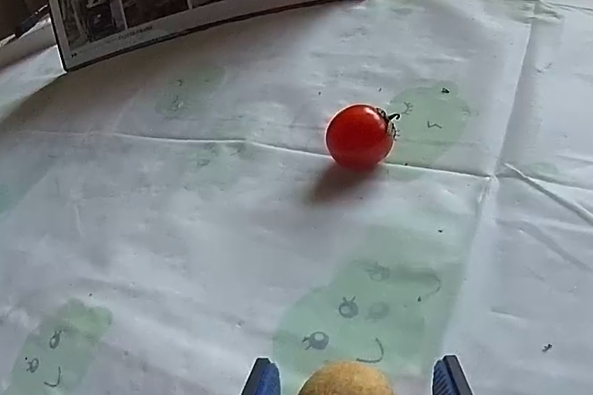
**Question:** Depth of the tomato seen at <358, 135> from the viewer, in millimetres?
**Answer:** 186 millimetres

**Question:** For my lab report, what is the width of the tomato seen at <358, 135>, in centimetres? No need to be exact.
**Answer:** 3 centimetres

